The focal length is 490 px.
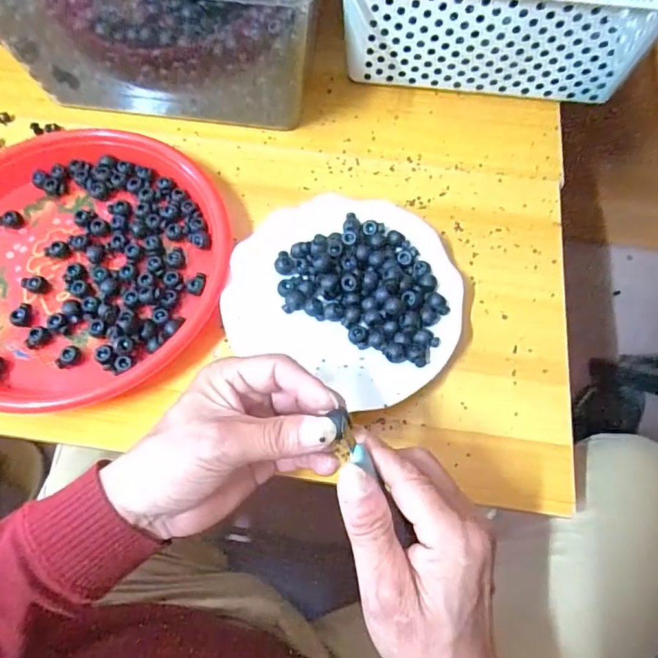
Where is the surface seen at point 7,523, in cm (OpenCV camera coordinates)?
(-17.6, 10.6, 26.9)

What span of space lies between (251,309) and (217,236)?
69 millimetres

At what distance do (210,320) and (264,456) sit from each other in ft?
0.51

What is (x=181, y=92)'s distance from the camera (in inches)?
18.06

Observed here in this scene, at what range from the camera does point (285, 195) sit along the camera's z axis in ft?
1.49

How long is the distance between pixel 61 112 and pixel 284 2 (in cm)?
27.4

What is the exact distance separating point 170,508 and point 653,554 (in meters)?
0.36

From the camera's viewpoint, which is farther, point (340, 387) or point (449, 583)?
point (340, 387)

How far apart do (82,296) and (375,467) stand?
0.28m

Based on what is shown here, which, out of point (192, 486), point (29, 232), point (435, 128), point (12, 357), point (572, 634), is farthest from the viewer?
point (435, 128)

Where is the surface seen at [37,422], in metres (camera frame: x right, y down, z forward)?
(-0.305, 0.098, 0.514)

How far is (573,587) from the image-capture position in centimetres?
36.6

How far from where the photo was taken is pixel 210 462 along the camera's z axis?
0.26 metres

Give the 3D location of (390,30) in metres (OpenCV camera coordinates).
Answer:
(0.055, -0.267, 0.440)

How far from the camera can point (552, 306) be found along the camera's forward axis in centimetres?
41.0

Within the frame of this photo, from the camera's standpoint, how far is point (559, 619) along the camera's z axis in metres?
0.36

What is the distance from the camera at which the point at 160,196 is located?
437 mm

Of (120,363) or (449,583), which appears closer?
(449,583)

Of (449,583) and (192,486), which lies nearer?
(449,583)

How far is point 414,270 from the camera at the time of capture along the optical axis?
39.5 centimetres

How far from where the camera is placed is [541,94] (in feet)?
1.60

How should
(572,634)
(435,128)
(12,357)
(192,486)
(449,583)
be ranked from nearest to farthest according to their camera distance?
(449,583)
(192,486)
(572,634)
(12,357)
(435,128)

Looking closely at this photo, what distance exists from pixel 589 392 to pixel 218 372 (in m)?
0.81
